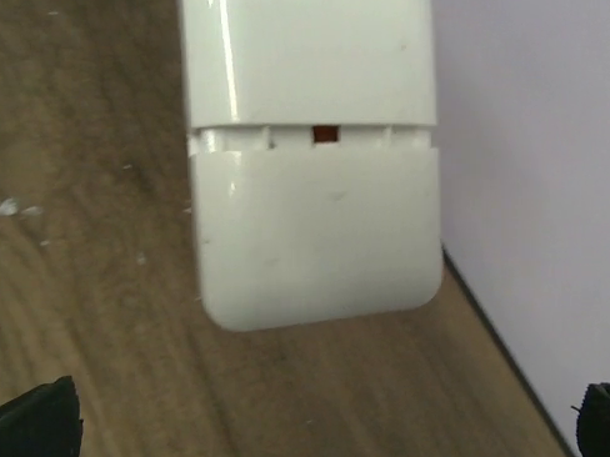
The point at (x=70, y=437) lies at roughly 3.7 inches from the camera.
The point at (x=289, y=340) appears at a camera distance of 14.7 inches.
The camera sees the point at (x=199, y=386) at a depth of 12.6 inches.
